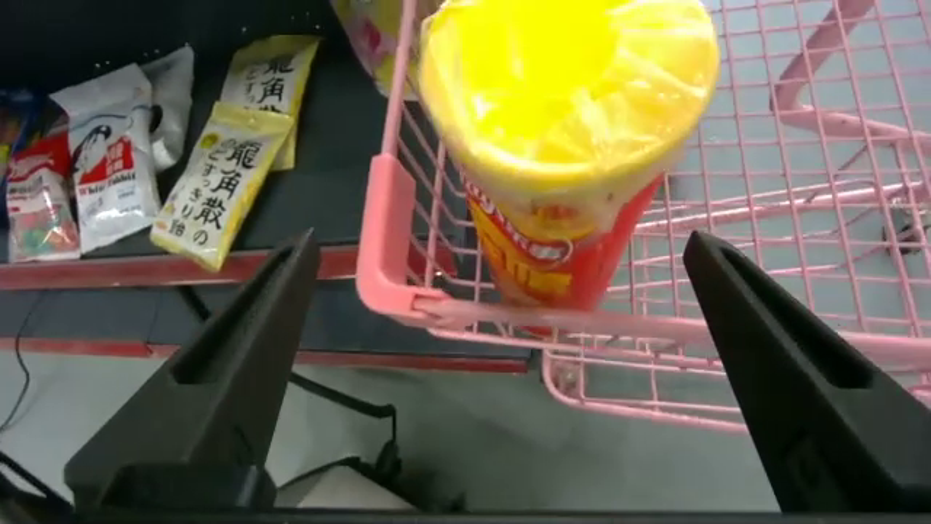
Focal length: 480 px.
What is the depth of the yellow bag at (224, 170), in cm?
55.5
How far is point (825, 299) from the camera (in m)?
0.81
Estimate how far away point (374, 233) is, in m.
0.21
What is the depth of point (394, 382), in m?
0.98
